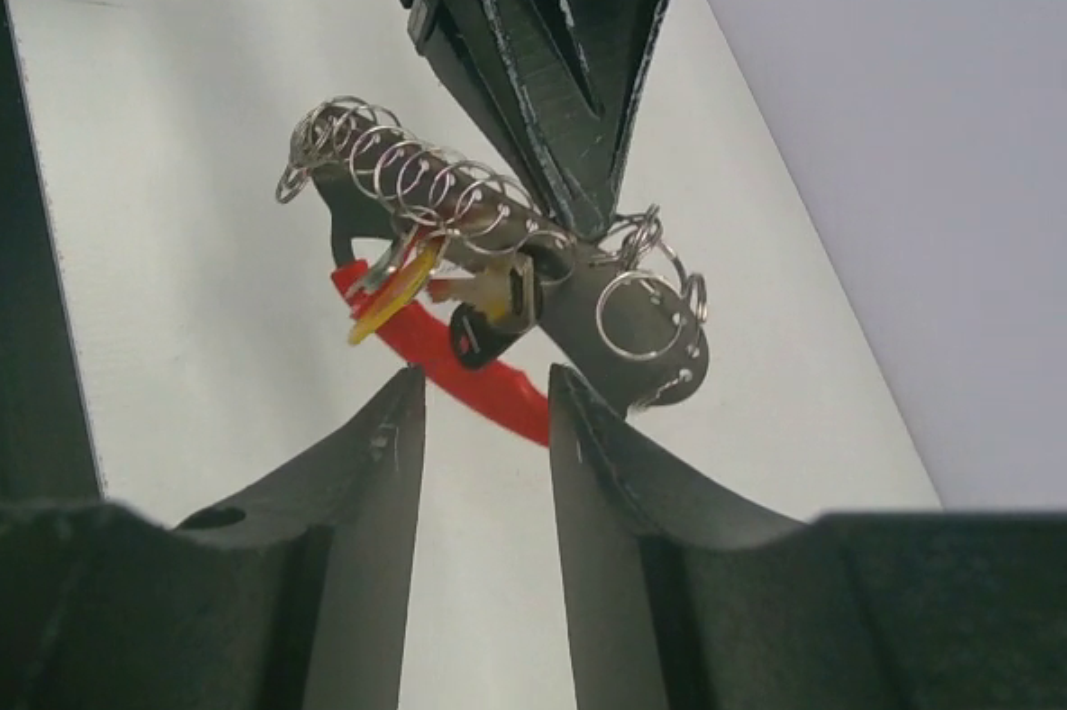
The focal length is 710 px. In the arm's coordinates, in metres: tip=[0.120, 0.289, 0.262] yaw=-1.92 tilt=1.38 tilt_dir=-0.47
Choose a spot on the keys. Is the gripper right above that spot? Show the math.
Keys: pixel (491, 309)
Where the gripper would land: (222, 530)
Error right in the image: about 0.021 m
Error up in the image: about 0.035 m
Image right, in the arm's axes = (cos(yaw), sin(yaw)) = (cos(-1.92), sin(-1.92)) = (-0.342, -0.940)
Image up, in the arm's axes = (-sin(yaw), cos(yaw)) = (0.940, -0.342)
Move = error right * image right + error up * image up = 0.021 * (-0.342, -0.940) + 0.035 * (0.940, -0.342) = (0.026, -0.032) m
Goal = tip + move = (0.120, 0.289) + (0.026, -0.032) = (0.146, 0.257) m
Distance to move = sqrt(0.026^2 + (-0.032)^2) = 0.041 m
Lined up (within 0.02 m)? 0.041 >= 0.02, so no
